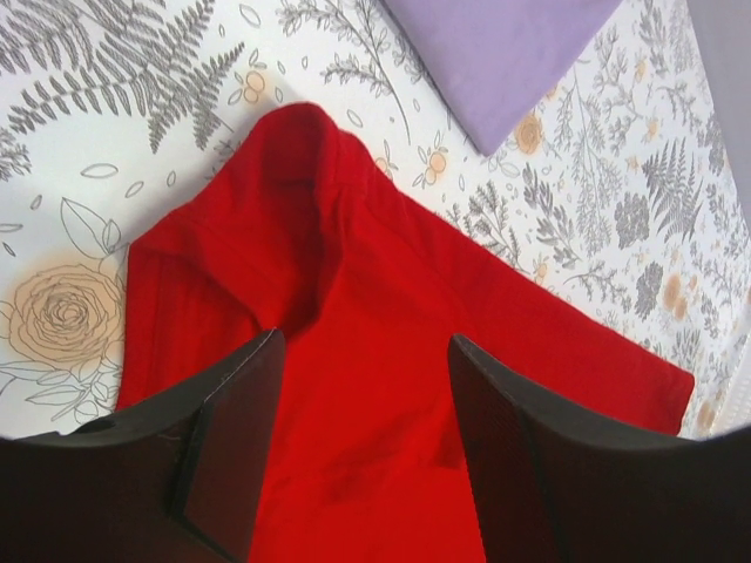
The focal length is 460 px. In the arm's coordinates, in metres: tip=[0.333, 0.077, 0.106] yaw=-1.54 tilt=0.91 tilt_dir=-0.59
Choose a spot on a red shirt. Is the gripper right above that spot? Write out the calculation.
Red shirt: at (300, 241)
Spot straight below the gripper: (262, 300)
Gap right in the image ~ 0.019 m
Gap up in the image ~ 0.026 m
Image right, in the arm's axes = (cos(yaw), sin(yaw)) = (cos(-1.54), sin(-1.54)) = (0.031, -1.000)
Image up, in the arm's axes = (-sin(yaw), cos(yaw)) = (1.000, 0.031)
Move = gap right * image right + gap up * image up = 0.019 * (0.031, -1.000) + 0.026 * (1.000, 0.031) = (0.027, -0.018) m
New position = tip + move = (0.333, 0.077) + (0.027, -0.018) = (0.360, 0.059) m
Distance to move = sqrt(0.027**2 + (-0.018)**2) = 0.032 m
Lined up (within 0.02 m)? 0.032 >= 0.02, so no
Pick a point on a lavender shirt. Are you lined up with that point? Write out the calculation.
Lavender shirt: at (494, 55)
Spot straight below the gripper: (262, 300)
Gap right in the image ~ 0.139 m
Gap up in the image ~ 0.127 m
Image right, in the arm's axes = (cos(yaw), sin(yaw)) = (cos(-1.54), sin(-1.54)) = (0.031, -1.000)
Image up, in the arm's axes = (-sin(yaw), cos(yaw)) = (1.000, 0.031)
Move = gap right * image right + gap up * image up = 0.139 * (0.031, -1.000) + 0.127 * (1.000, 0.031) = (0.131, -0.135) m
New position = tip + move = (0.333, 0.077) + (0.131, -0.135) = (0.464, -0.058) m
Distance to move = sqrt(0.131**2 + (-0.135)**2) = 0.188 m
Lined up (within 0.02 m)? 0.188 >= 0.02, so no
